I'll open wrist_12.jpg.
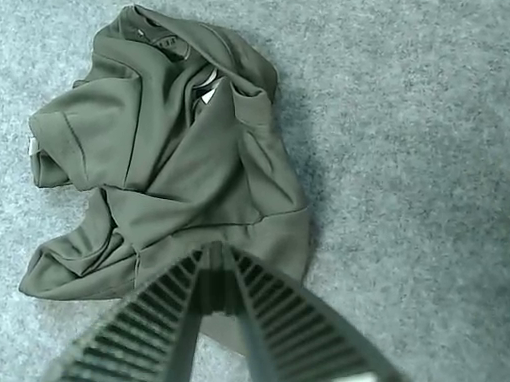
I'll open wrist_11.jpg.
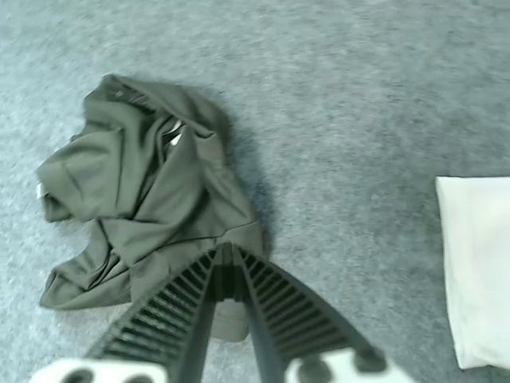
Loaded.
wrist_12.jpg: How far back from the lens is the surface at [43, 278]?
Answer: About 12.1 inches
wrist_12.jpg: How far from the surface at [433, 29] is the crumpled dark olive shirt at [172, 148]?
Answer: About 7.7 inches
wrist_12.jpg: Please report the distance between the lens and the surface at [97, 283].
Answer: About 11.7 inches
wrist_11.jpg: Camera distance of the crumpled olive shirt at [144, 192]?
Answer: About 11.5 inches
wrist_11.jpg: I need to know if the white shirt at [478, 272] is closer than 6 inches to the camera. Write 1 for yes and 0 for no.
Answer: 0
